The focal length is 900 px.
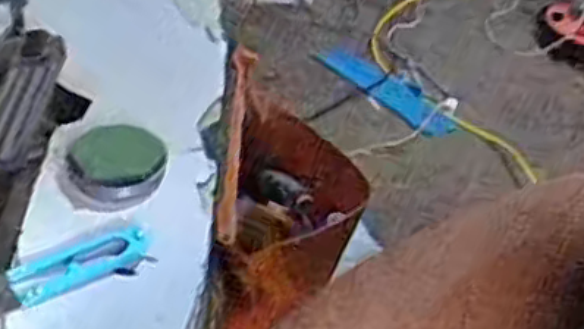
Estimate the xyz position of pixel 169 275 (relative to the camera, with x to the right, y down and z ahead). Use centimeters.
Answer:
(-6.1, 5.5, 45.2)

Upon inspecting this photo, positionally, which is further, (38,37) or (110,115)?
(110,115)

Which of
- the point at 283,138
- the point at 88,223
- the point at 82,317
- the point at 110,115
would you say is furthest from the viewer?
the point at 110,115

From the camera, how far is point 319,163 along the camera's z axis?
2.005 feet

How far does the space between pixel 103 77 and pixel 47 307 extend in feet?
1.097

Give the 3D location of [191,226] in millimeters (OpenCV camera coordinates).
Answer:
(-53, 33, 478)

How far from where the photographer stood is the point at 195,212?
0.488 meters

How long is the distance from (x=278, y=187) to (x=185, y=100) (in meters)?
0.124

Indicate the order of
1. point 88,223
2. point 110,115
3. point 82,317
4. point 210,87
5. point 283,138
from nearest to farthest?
point 82,317 < point 88,223 < point 283,138 < point 210,87 < point 110,115

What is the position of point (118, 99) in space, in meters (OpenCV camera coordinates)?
(-0.142, -0.053, 0.737)

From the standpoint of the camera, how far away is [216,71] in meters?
0.651

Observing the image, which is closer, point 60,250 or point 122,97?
point 60,250

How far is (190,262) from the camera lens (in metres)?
0.459

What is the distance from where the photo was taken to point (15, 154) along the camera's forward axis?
45.1 centimetres

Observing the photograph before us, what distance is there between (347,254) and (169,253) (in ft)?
0.620

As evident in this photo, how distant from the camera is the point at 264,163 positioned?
613 millimetres

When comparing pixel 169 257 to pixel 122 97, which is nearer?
pixel 169 257

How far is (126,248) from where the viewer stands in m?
0.455

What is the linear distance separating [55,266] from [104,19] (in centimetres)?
29.8

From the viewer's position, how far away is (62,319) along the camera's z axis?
16.65 inches

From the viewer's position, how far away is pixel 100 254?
0.454 metres

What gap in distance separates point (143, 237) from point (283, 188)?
0.177 m

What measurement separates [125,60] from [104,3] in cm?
4.8
